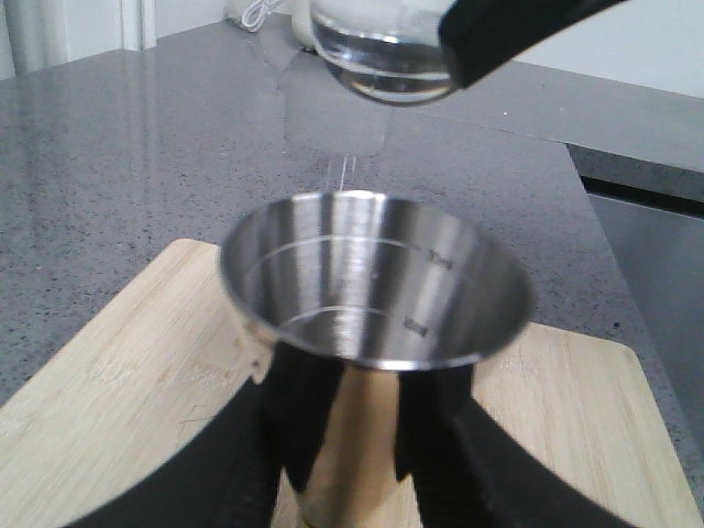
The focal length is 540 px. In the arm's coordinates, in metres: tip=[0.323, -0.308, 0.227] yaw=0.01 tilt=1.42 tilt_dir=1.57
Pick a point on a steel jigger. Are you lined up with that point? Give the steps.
Steel jigger: at (374, 282)
Where the gripper would land if it went straight down: (350, 396)
Gap right in the image ≈ 0.002 m
Gap up in the image ≈ 0.008 m
Image right, in the arm's axes = (cos(yaw), sin(yaw)) = (cos(0.01), sin(0.01)) = (1.000, 0.010)
Image up, in the arm's axes = (-sin(yaw), cos(yaw)) = (-0.010, 1.000)
Move = gap right × image right + gap up × image up = 0.002 × (1.000, 0.010) + 0.008 × (-0.010, 1.000) = (0.002, 0.008) m
Target = tip + move = (0.323, -0.308) + (0.002, 0.008) = (0.325, -0.300) m
Distance to move = √(0.002² + 0.008²) = 0.008 m
Lined up (within 0.02 m)? 0.008 < 0.02, so yes
